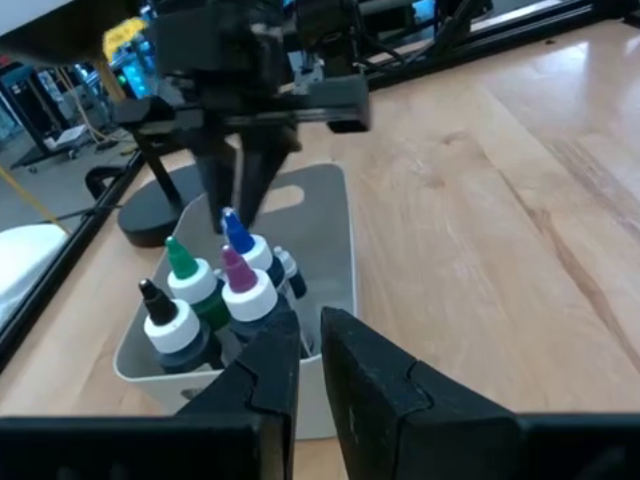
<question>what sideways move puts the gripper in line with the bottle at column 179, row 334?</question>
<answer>5.6 centimeters to the left</answer>
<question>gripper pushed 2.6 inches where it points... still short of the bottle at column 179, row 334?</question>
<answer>yes</answer>
